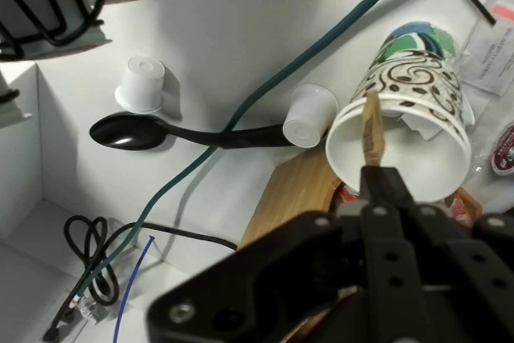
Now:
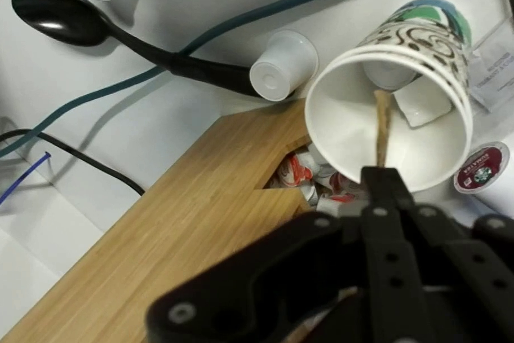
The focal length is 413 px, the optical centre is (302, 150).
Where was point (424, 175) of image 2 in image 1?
[446, 181]
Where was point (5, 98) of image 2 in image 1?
[106, 203]
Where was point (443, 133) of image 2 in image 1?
[448, 143]
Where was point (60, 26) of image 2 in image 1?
[129, 139]
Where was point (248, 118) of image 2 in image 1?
[297, 164]
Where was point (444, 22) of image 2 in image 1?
[421, 48]
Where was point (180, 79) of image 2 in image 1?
[231, 151]
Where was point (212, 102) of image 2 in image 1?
[265, 159]
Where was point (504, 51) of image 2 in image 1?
[489, 44]
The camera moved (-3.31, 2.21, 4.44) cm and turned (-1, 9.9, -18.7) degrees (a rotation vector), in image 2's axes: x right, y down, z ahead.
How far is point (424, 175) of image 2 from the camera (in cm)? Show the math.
Match in image 1: (446, 181)
Lens distortion: small
With the camera's turn undone = (446, 181) rotated by (1, -9.9, 18.7) degrees = (355, 204)
Shift in x = 355 − 424 = -69 px
Pixels from centre = 355 − 302 = 53 px
Depth = (focal length × move right − pixels from centre × move ahead) / shift = (413 × (-3.31) − 53 × 4.44) / (-69) = (-1367.03 − 235.32) / (-69) = -1602.35 / (-69) = 23.2 cm
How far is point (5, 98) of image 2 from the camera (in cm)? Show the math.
Match in image 1: (106, 203)
Lens distortion: small
With the camera's turn undone = (106, 203) rotated by (1, -9.9, 18.7) degrees = (5, 116)
Shift in y = 116 − 98 = 18 px
Pixels from centre = 116 − 150 = -34 px
Depth = (focal length × move down − pixels from centre × move ahead) / shift = (413 × 2.21 − (-34) × 4.44) / 18 = (912.73 − (-150.96)) / 18 = 1063.69 / 18 = 59.1 cm
